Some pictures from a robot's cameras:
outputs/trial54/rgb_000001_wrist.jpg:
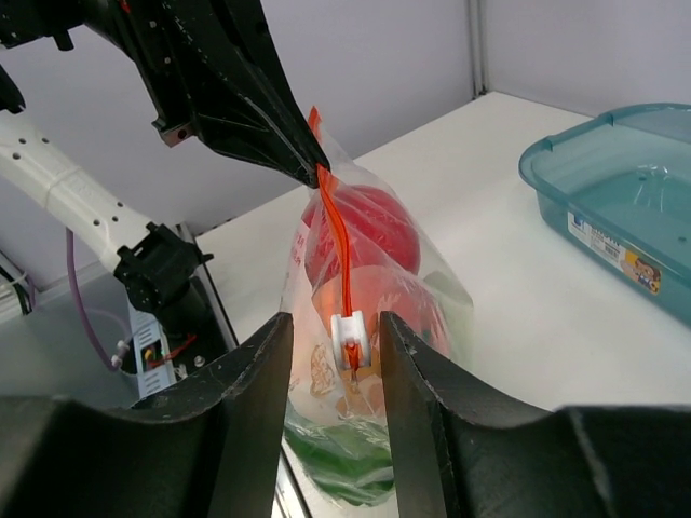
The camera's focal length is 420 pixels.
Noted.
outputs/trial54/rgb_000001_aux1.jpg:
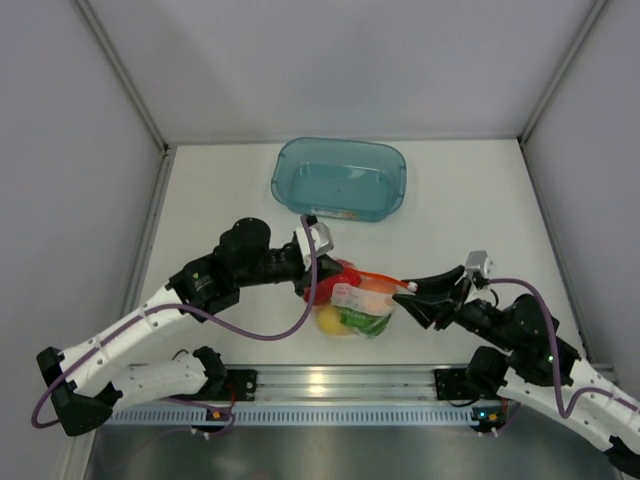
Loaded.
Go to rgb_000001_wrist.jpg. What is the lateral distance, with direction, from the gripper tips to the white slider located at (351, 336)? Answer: Just about 0.6 cm right.
